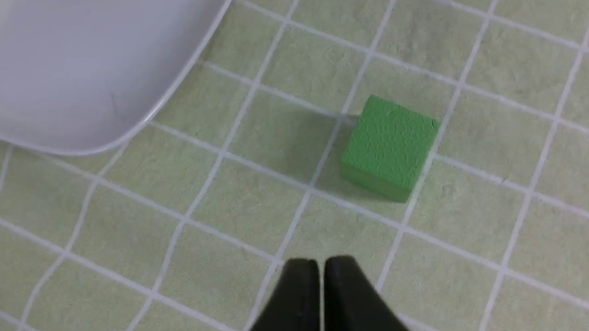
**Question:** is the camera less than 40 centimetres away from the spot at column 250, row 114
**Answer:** yep

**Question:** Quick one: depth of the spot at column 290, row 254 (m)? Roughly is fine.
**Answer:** 0.29 metres

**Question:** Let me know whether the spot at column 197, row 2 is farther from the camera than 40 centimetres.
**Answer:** nope

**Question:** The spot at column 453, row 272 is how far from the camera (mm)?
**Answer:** 282 millimetres

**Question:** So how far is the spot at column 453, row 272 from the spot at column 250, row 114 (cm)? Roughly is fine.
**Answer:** 13 centimetres

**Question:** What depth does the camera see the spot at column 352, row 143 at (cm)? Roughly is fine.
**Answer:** 27 centimetres

